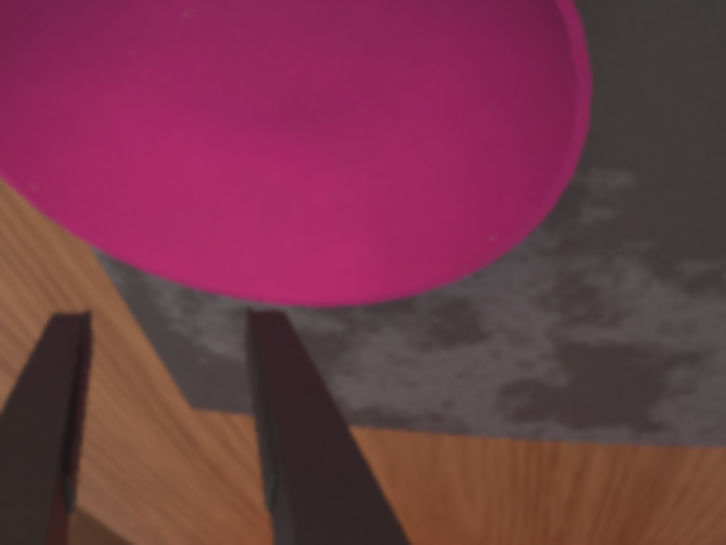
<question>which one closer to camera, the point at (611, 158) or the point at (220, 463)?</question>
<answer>The point at (611, 158).</answer>
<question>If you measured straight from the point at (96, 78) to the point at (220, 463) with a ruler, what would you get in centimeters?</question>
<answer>32.9 cm.</answer>
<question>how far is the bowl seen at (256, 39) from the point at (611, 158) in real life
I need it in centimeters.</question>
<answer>10.7 cm.</answer>
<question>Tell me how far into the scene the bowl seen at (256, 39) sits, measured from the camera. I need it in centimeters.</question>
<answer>18.7 cm.</answer>
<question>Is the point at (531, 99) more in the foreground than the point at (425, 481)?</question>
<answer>Yep.</answer>
